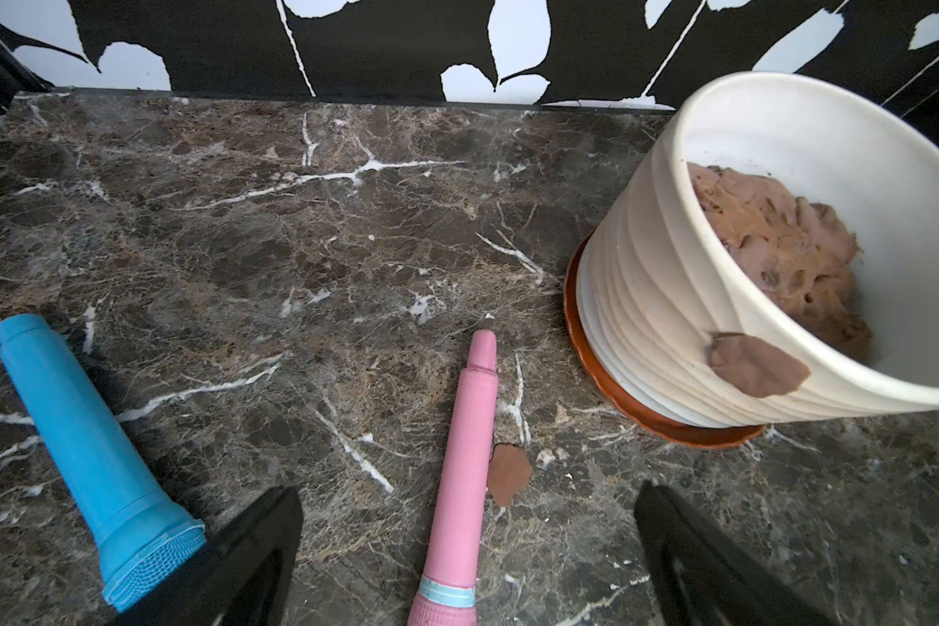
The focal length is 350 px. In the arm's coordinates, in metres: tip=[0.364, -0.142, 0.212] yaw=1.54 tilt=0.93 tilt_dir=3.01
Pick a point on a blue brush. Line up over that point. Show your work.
Blue brush: at (81, 437)
Spot straight below the gripper: (437, 491)
Offset right in the picture: about -0.231 m
Offset up in the picture: about 0.030 m
Picture right, in the arm's axes = (cos(yaw), sin(yaw)) = (cos(1.54), sin(1.54)) = (0.031, 1.000)
Picture up, in the arm's axes = (-sin(yaw), cos(yaw)) = (-1.000, 0.031)
Move = offset right * picture right + offset up * picture up = -0.231 * (0.031, 1.000) + 0.030 * (-1.000, 0.031) = (-0.037, -0.230) m
New position = tip + move = (0.364, -0.142) + (-0.037, -0.230) = (0.327, -0.372) m
Length of the move = sqrt((-0.037)^2 + (-0.230)^2) = 0.233 m
Already lined up (within 0.02 m)? 0.233 >= 0.02, so no
